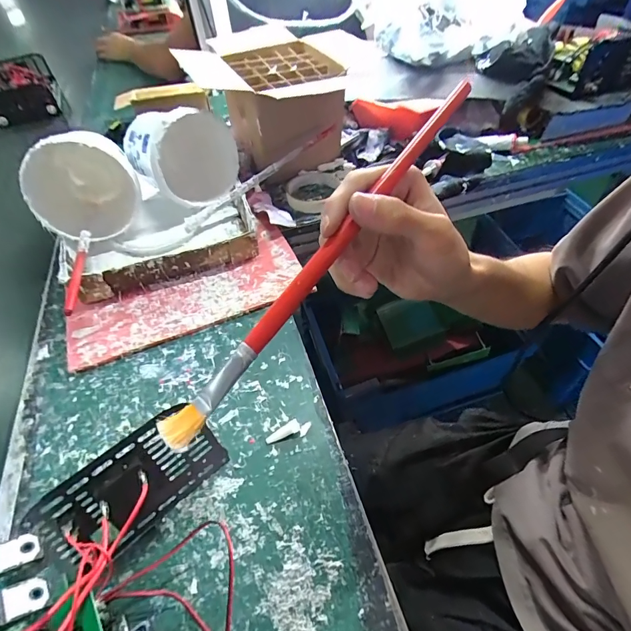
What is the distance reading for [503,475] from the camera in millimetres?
441

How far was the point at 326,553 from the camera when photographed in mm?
279

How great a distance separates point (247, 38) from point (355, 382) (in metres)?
0.790

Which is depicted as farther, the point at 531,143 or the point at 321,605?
the point at 531,143

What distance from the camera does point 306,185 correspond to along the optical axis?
1.960 ft

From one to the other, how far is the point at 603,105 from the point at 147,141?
0.718 metres

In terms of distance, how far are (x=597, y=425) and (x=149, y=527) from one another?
389 mm

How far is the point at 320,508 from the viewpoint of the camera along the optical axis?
0.300 metres

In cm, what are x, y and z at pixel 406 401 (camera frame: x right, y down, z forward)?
(24.2, 23.0, 99.7)

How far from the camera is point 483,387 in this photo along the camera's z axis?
1.092 meters

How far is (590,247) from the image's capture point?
325 millimetres

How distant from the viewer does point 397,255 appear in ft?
0.842

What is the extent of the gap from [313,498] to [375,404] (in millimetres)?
675

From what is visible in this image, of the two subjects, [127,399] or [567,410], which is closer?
[127,399]

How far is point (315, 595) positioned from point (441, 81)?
0.754 m

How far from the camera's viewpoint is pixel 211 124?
0.512m

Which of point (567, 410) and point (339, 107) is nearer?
point (339, 107)

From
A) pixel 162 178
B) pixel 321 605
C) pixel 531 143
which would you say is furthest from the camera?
pixel 531 143

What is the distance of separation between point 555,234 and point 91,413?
1.714m

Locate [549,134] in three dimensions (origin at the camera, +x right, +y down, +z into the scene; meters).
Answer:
(0.398, -0.307, 0.636)

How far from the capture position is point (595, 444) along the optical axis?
0.338 meters

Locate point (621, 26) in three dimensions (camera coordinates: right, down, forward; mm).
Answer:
(1446, -1364, 1768)

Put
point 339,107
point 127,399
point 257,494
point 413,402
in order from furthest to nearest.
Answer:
1. point 413,402
2. point 339,107
3. point 127,399
4. point 257,494
